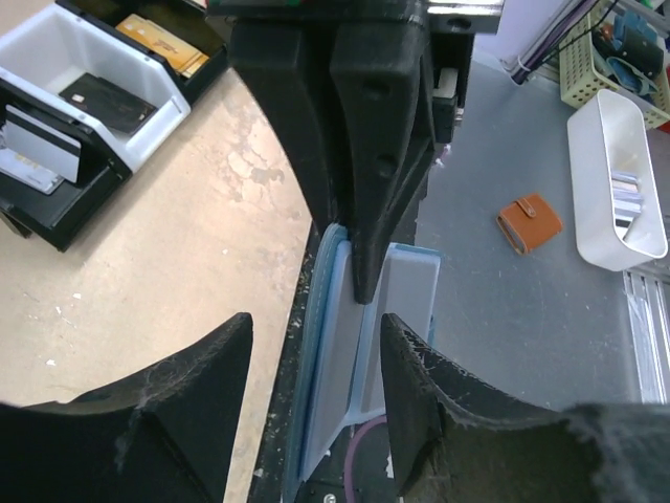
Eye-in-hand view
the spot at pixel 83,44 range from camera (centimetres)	50
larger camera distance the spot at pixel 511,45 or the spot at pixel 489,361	spot at pixel 511,45
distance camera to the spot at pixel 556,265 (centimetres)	66
